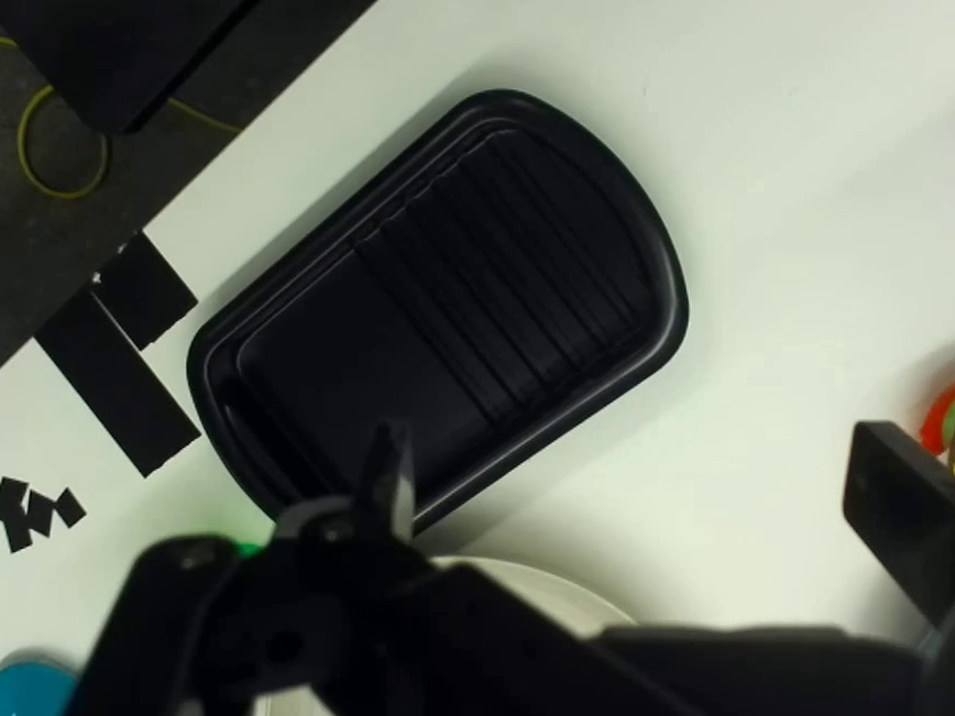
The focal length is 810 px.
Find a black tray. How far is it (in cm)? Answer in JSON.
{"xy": [442, 299], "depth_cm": 41.1}
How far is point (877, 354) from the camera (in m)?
0.380
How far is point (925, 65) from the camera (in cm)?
35.0
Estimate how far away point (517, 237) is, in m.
0.396
